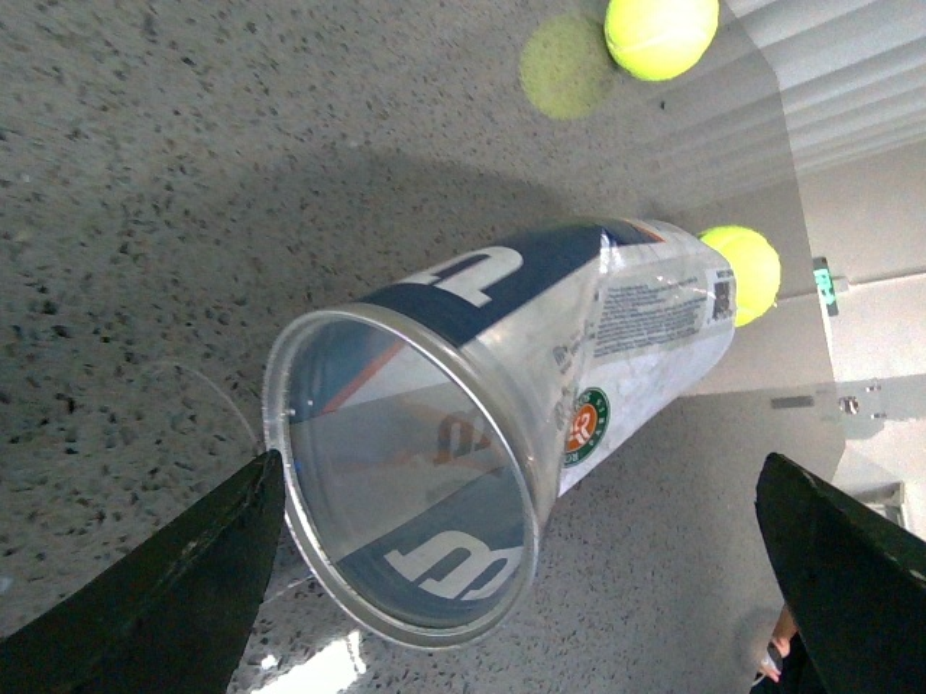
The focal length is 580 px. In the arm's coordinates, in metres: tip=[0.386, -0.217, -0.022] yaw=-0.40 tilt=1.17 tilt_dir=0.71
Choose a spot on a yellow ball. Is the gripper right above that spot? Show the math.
Yellow ball: pixel (657, 36)
Going straight down, the gripper lands at: (325, 512)
Error right in the image ≈ 0.160 m
Error up in the image ≈ 0.296 m
Image right, in the arm's axes = (cos(yaw), sin(yaw)) = (cos(-0.40), sin(-0.40)) = (0.921, -0.389)
Image up, in the arm's axes = (-sin(yaw), cos(yaw)) = (0.389, 0.921)
Move = error right × image right + error up × image up = 0.160 × (0.921, -0.389) + 0.296 × (0.389, 0.921) = (0.263, 0.210) m
New position = tip + move = (0.386, -0.217) + (0.263, 0.210) = (0.649, -0.007) m
Distance to move = √(0.263² + 0.210²) = 0.337 m
Lined up (within 0.02 m)? 0.337 ≥ 0.02, so no
